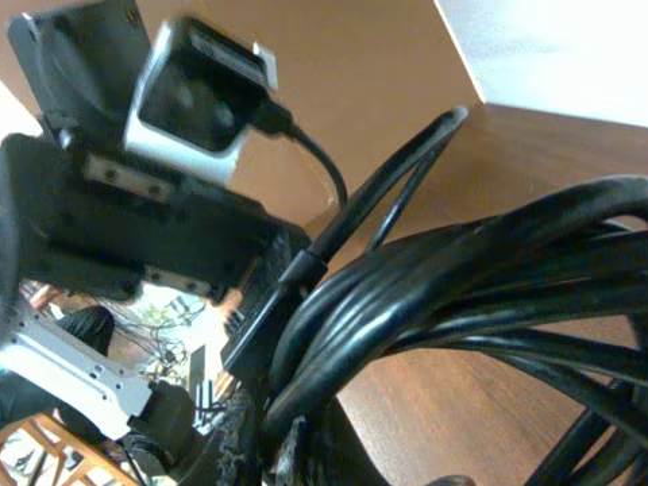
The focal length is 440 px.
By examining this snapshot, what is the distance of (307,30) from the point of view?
0.895 metres

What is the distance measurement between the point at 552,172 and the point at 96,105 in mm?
677

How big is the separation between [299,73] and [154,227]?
0.804m

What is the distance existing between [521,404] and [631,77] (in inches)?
19.45

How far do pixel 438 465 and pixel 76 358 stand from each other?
39.5 centimetres

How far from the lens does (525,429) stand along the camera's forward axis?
0.421m

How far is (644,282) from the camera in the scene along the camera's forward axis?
0.258ft

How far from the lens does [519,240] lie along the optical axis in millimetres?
73

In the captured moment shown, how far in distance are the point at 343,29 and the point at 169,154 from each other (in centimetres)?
83.1

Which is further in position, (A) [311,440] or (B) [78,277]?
(B) [78,277]

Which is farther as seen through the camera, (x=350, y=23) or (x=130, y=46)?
(x=350, y=23)

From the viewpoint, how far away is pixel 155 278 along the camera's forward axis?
21.9 centimetres

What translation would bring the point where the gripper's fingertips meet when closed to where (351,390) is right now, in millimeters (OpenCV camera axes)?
(42, 158, 481)

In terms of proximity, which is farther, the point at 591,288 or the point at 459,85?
the point at 459,85

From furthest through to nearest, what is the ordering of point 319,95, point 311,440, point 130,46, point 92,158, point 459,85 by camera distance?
point 459,85 > point 319,95 > point 130,46 > point 92,158 > point 311,440

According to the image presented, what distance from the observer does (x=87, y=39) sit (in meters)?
0.213

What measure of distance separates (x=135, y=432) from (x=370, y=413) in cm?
27.0

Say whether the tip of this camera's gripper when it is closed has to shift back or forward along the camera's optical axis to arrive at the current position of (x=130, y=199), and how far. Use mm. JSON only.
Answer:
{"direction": "forward", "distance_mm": 101}

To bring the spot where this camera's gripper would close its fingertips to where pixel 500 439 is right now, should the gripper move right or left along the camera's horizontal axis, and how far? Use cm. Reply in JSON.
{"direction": "right", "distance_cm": 17.3}

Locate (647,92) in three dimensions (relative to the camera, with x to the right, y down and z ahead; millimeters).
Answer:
(443, -207, 626)

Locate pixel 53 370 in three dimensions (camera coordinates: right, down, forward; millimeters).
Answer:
(-285, 134, 441)

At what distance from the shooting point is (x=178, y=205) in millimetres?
202

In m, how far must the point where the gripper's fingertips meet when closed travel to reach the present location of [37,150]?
0.139

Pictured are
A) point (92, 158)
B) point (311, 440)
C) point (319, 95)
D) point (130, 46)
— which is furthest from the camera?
point (319, 95)

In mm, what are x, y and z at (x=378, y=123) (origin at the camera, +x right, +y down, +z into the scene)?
(123, -273, 1010)

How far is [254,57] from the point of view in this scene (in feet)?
0.584

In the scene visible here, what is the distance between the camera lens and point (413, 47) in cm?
96.2
